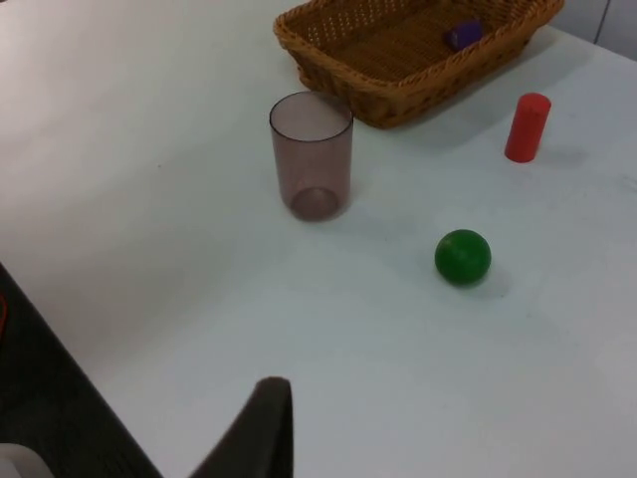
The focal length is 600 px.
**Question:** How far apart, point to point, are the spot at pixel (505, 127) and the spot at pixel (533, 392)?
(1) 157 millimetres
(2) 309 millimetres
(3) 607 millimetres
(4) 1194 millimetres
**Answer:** 2

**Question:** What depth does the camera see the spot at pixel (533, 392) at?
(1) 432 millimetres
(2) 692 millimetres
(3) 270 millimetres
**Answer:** 1

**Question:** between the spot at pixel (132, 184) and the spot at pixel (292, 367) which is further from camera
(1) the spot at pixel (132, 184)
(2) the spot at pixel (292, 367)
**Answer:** 1

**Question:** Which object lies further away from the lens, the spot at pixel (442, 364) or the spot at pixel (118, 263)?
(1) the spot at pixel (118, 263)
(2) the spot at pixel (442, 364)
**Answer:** 1

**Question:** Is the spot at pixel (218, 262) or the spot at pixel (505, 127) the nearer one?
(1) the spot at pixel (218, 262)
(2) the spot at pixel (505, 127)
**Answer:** 1

